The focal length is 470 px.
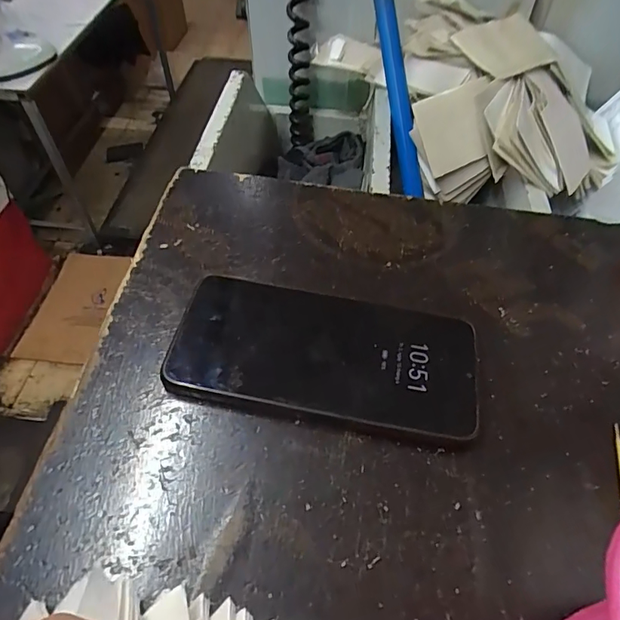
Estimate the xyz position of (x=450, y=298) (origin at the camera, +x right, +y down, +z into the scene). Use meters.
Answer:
(0.086, -0.007, 0.285)

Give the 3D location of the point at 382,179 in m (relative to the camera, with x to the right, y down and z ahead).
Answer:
(0.062, -0.111, 0.398)

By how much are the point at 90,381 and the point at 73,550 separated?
0.08 metres

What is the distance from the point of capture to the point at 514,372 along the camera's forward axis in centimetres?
26.0

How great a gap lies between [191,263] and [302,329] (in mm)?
91

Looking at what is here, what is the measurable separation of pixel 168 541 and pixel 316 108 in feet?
1.77

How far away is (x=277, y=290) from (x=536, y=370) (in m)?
0.15

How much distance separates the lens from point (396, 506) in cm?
21.4

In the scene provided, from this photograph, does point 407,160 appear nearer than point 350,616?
No

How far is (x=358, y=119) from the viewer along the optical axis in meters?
0.59

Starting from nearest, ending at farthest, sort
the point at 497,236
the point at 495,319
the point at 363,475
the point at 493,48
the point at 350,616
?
the point at 350,616 < the point at 363,475 < the point at 495,319 < the point at 497,236 < the point at 493,48

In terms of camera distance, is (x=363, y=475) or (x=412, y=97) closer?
(x=363, y=475)

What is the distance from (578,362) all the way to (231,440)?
19.8 centimetres

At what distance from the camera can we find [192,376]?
0.24 m

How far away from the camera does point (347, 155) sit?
1.932 feet

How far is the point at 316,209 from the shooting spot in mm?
331

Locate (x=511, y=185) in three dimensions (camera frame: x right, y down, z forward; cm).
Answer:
(18.6, -11.5, 42.8)

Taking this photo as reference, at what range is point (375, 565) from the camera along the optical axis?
0.20 m

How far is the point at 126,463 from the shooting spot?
0.720 ft

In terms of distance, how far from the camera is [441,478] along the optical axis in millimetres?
222

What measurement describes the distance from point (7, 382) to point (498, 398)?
7.072ft

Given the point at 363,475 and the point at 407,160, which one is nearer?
the point at 363,475

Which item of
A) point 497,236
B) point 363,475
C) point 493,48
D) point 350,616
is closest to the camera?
point 350,616
